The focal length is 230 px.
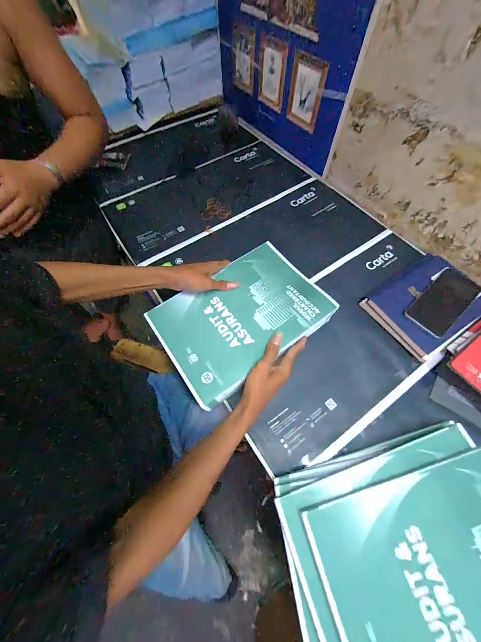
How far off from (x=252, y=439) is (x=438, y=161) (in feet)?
2.195

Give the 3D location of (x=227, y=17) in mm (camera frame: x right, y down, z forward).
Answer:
(-36, -859, 663)

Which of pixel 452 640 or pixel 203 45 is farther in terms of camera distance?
pixel 203 45

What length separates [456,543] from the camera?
11.67 inches

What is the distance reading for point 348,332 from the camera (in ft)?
1.649

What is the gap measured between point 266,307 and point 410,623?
43.9cm

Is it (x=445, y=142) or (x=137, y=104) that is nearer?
(x=445, y=142)

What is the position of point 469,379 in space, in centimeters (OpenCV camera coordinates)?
(39.7, 10.1, 40.5)

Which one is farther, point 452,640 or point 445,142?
point 445,142

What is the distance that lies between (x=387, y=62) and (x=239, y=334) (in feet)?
2.055

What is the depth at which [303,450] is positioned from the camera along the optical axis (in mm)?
397

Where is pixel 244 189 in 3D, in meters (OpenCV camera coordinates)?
(0.013, -0.473, 0.846)

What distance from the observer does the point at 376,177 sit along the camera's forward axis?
0.604m

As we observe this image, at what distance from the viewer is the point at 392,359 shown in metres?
0.469

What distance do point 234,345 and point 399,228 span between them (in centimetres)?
55.4

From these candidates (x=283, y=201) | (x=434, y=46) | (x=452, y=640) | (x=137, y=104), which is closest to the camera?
(x=452, y=640)

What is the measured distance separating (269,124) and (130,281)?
74.0 cm

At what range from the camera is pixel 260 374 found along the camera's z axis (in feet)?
1.243

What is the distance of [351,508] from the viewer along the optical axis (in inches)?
12.48

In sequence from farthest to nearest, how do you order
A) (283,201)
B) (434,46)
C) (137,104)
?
(137,104), (283,201), (434,46)

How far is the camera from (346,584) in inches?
11.22

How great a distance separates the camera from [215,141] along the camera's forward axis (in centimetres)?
90.0

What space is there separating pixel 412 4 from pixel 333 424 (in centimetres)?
75.2
